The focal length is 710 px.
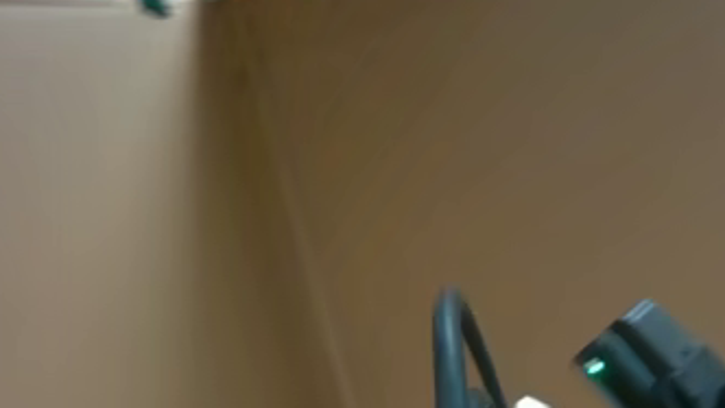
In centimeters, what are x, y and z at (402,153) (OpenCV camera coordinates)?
(5.8, -6.8, 98.4)

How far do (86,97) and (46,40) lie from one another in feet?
0.217

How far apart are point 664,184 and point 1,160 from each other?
0.714 meters

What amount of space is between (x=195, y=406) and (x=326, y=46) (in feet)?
1.627

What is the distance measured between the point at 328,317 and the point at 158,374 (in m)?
0.337

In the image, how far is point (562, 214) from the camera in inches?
35.51

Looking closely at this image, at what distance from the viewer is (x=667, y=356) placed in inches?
16.76

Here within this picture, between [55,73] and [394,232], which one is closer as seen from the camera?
[55,73]

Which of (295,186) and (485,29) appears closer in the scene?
(485,29)

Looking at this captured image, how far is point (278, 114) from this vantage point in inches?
41.49

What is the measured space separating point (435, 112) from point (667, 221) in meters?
0.331

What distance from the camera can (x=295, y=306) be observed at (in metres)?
1.077

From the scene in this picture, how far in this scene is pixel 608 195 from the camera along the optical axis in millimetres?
868

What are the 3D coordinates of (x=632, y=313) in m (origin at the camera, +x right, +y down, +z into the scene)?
(0.181, 0.073, 0.452)

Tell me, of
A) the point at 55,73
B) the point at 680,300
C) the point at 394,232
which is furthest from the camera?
the point at 394,232

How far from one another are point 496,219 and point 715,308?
0.306 m

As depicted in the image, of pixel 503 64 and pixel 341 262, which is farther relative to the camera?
pixel 341 262

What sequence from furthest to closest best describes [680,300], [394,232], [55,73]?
1. [394,232]
2. [680,300]
3. [55,73]

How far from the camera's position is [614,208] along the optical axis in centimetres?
86.8

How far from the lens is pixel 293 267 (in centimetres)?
109.0

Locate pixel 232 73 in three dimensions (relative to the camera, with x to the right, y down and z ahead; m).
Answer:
(-0.177, -0.182, 1.046)

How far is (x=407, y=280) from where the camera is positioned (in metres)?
1.033

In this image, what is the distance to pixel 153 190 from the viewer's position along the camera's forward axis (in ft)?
2.874
